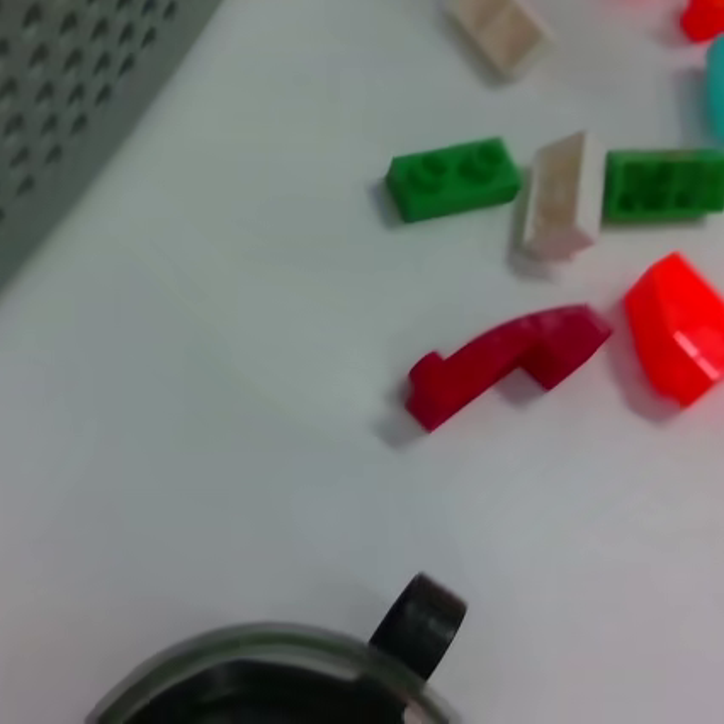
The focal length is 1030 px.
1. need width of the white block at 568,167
0.8 inches.
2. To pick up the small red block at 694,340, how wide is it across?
1.2 inches.
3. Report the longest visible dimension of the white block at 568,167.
1.3 inches.
